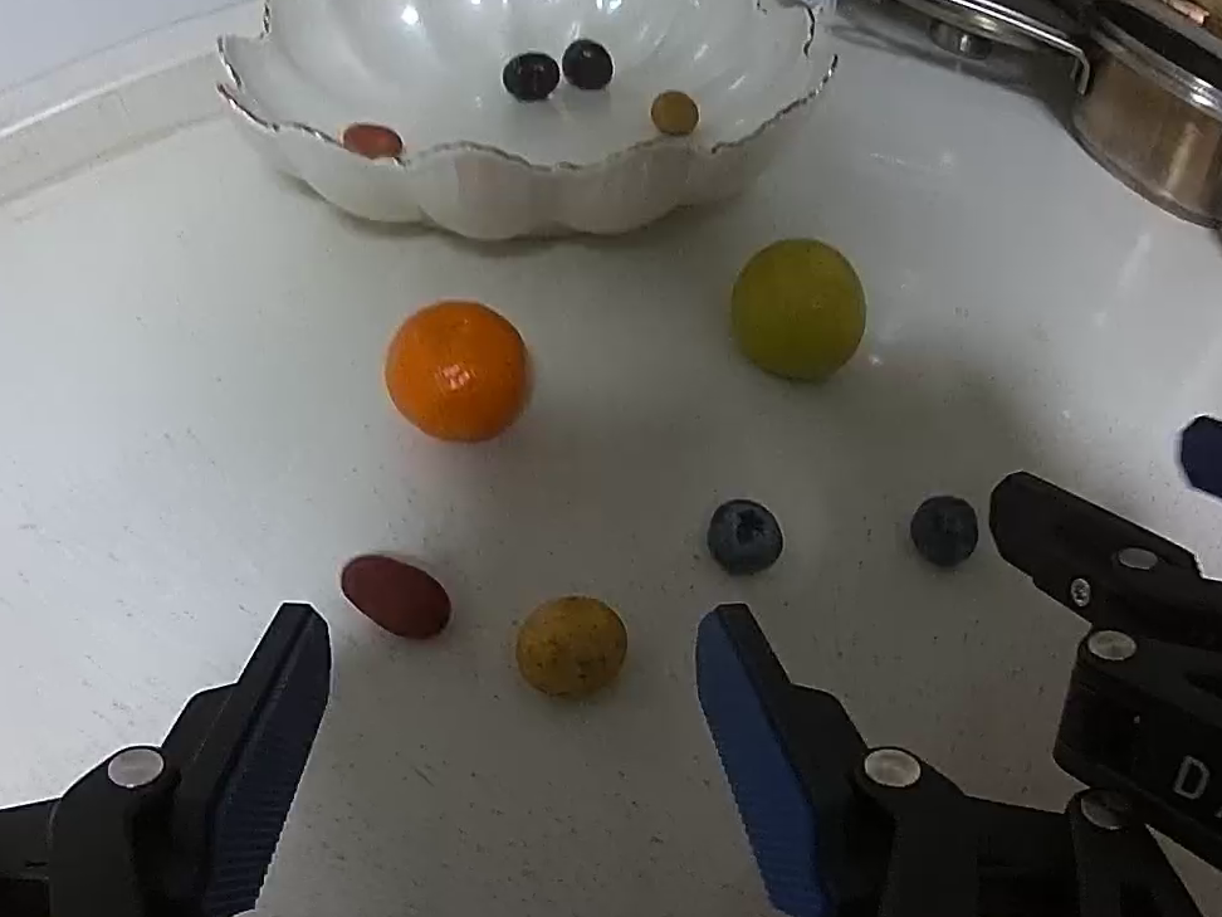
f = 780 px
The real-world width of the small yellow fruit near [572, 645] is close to 2.8 cm.
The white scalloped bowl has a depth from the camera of 27.4 cm.
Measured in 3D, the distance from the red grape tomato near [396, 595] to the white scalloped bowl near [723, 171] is 19.3 cm.
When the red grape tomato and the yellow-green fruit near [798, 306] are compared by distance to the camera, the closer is the red grape tomato.
